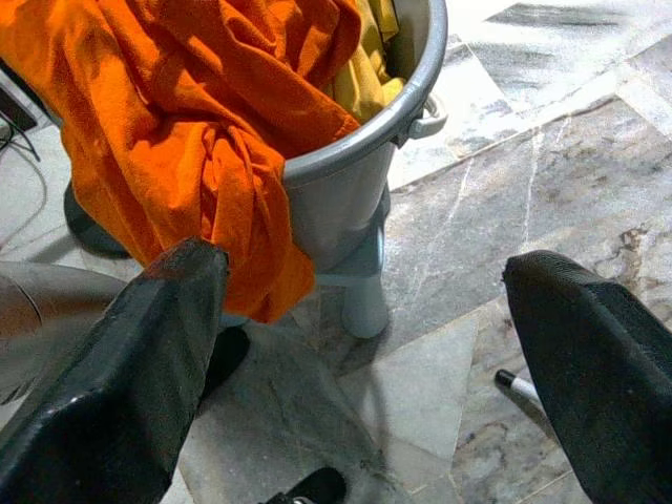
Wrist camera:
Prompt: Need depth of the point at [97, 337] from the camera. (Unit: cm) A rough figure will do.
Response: 6

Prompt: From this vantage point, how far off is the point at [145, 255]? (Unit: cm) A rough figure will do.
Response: 29

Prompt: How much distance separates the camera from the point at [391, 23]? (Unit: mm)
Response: 389

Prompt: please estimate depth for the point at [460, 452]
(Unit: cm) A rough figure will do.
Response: 72

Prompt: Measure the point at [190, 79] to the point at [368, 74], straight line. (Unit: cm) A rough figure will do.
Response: 15

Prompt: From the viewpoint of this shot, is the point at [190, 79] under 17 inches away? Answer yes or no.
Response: Yes.

